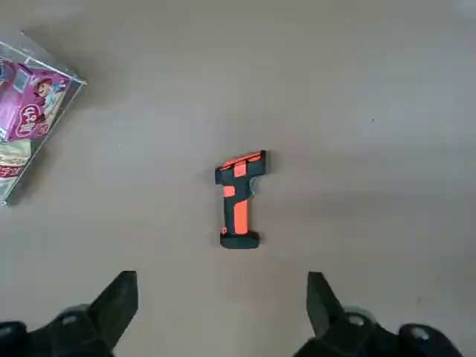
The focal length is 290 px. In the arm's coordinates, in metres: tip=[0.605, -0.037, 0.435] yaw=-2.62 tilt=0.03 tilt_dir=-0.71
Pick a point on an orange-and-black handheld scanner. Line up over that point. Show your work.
Orange-and-black handheld scanner: pixel (235, 174)
Going straight down, the gripper lands at: (240, 188)
Error right in the picture ≈ -0.009 m
Error up in the picture ≈ 0.026 m
Picture right, in the arm's axes = (cos(yaw), sin(yaw)) = (cos(-2.62), sin(-2.62)) = (-0.867, -0.498)
Picture up, in the arm's axes = (-sin(yaw), cos(yaw)) = (0.498, -0.867)
Move = error right * picture right + error up * picture up = -0.009 * (-0.867, -0.498) + 0.026 * (0.498, -0.867) = (0.021, -0.018) m
New position = tip + move = (0.605, -0.037) + (0.021, -0.018) = (0.626, -0.055) m
Length of the move = sqrt(0.021^2 + (-0.018)^2) = 0.028 m
Lined up already (within 0.02 m)? 0.028 >= 0.02, so no
